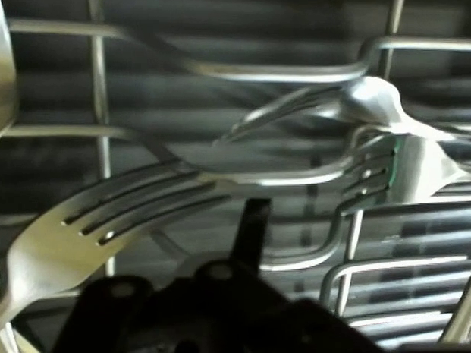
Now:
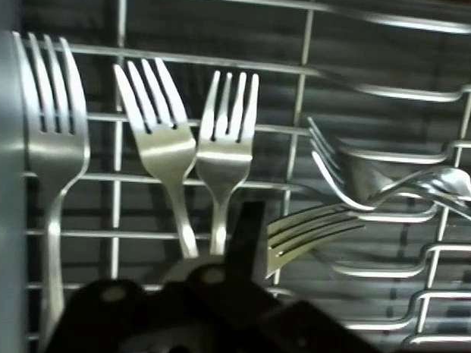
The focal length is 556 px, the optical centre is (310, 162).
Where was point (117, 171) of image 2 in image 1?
out of view
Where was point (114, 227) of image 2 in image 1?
out of view
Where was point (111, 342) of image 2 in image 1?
on the gripper
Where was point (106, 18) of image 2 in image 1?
out of view
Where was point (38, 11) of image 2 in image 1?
out of view
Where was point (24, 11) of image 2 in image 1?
out of view
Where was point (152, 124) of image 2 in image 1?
out of view
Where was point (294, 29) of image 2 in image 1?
out of view
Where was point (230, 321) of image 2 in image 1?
on the gripper
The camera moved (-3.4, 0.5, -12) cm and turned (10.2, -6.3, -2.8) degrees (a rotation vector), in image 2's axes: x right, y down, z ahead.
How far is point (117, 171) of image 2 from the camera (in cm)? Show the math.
Same point in image 1: out of view, so can't triangulate
Estimated depth ≈ 27.9 cm
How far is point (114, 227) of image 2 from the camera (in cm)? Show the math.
Same point in image 1: out of view, so can't triangulate
Estimated depth ≈ 29.1 cm
